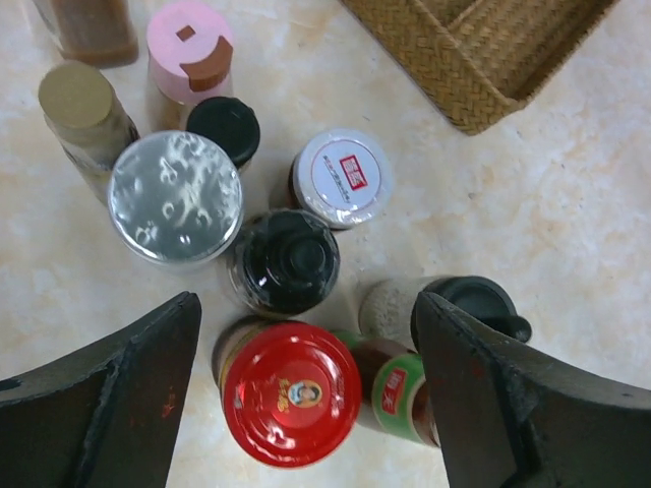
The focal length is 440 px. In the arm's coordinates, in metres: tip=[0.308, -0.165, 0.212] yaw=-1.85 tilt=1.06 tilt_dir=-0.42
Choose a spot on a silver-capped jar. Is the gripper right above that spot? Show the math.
Silver-capped jar: at (175, 199)
Going straight down, the gripper lands at: (264, 308)
Offset right in the image ≈ -0.046 m
Offset up in the image ≈ 0.043 m
Image right, in the arm's axes = (cos(yaw), sin(yaw)) = (cos(-1.85), sin(-1.85)) = (-0.276, -0.961)
Image up, in the arm's axes = (-sin(yaw), cos(yaw)) = (0.961, -0.276)
Move = offset right × image right + offset up × image up = -0.046 × (-0.276, -0.961) + 0.043 × (0.961, -0.276) = (0.054, 0.032) m
Goal = tip + move = (0.308, -0.165) + (0.054, 0.032) = (0.362, -0.133) m
Length of the move = √(0.054² + 0.032²) = 0.063 m
Lined up (within 0.02 m)? 0.063 ≥ 0.02, so no
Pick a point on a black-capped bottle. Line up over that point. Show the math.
Black-capped bottle: at (283, 260)
Going straight down, the gripper lands at: (264, 308)
Offset right in the image ≈ 0.003 m
Offset up in the image ≈ 0.021 m
Image right, in the arm's axes = (cos(yaw), sin(yaw)) = (cos(-1.85), sin(-1.85)) = (-0.276, -0.961)
Image up, in the arm's axes = (-sin(yaw), cos(yaw)) = (0.961, -0.276)
Move = offset right × image right + offset up × image up = 0.003 × (-0.276, -0.961) + 0.021 × (0.961, -0.276) = (0.019, -0.009) m
Goal = tip + move = (0.308, -0.165) + (0.019, -0.009) = (0.327, -0.174) m
Length of the move = √(0.019² + (-0.009)²) = 0.021 m
Lined up to begin with (within 0.02 m)? 0.021 ≥ 0.02, so no
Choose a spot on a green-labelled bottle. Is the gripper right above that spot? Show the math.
Green-labelled bottle: at (397, 391)
Going straight down, the gripper lands at: (264, 308)
Offset right in the image ≈ 0.057 m
Offset up in the image ≈ -0.040 m
Image right, in the arm's axes = (cos(yaw), sin(yaw)) = (cos(-1.85), sin(-1.85)) = (-0.276, -0.961)
Image up, in the arm's axes = (-sin(yaw), cos(yaw)) = (0.961, -0.276)
Move = offset right × image right + offset up × image up = 0.057 × (-0.276, -0.961) + (-0.040) × (0.961, -0.276) = (-0.054, -0.044) m
Goal = tip + move = (0.308, -0.165) + (-0.054, -0.044) = (0.254, -0.209) m
Length of the move = √((-0.054)² + (-0.044)²) = 0.070 m
Lined up (within 0.02 m)? 0.070 ≥ 0.02, so no
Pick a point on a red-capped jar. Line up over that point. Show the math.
Red-capped jar: at (291, 391)
Going straight down, the gripper lands at: (264, 308)
Offset right in the image ≈ 0.008 m
Offset up in the image ≈ -0.039 m
Image right, in the arm's axes = (cos(yaw), sin(yaw)) = (cos(-1.85), sin(-1.85)) = (-0.276, -0.961)
Image up, in the arm's axes = (-sin(yaw), cos(yaw)) = (0.961, -0.276)
Move = offset right × image right + offset up × image up = 0.008 × (-0.276, -0.961) + (-0.039) × (0.961, -0.276) = (-0.040, 0.003) m
Goal = tip + move = (0.308, -0.165) + (-0.040, 0.003) = (0.268, -0.162) m
Length of the move = √((-0.040)² + 0.003²) = 0.040 m
Lined up to begin with (within 0.02 m)? 0.040 ≥ 0.02, so no
